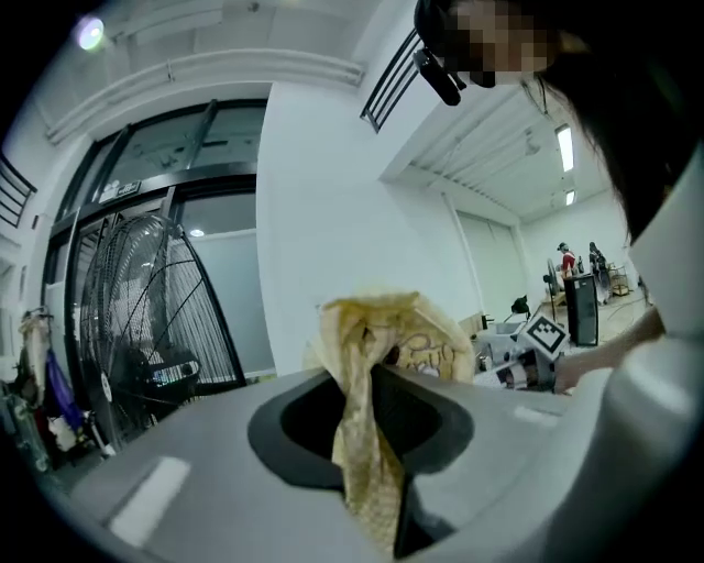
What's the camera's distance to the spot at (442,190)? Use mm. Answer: 1992 mm
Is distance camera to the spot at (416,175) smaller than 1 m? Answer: no
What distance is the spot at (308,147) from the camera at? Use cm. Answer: 130.2 cm
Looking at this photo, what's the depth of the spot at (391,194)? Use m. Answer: 1.561 m
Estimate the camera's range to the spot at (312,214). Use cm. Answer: 119.4 cm
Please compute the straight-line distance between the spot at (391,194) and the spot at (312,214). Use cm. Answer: 88.2 cm
